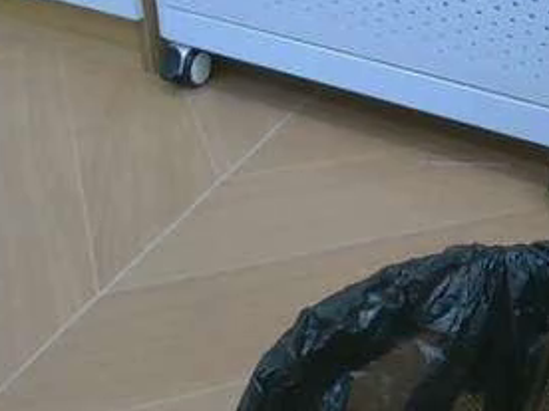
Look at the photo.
The estimated depth of the spot at (x=265, y=241) from the camera is 78 centimeters.
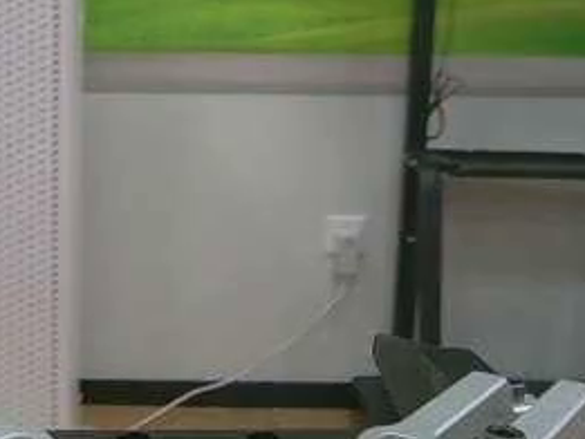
The estimated depth of the spot at (x=99, y=343) from the camera is 191 centimeters.
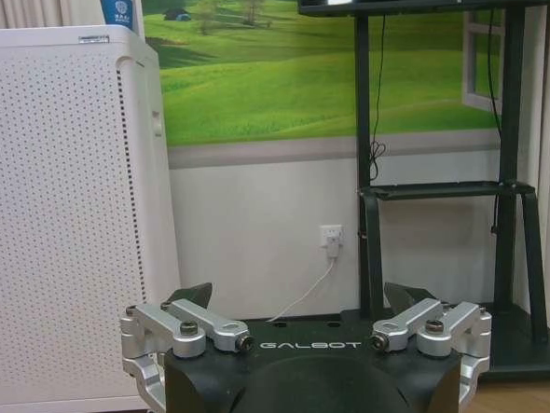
The estimated depth of the spot at (x=29, y=296) from the camera is 96 centimeters.
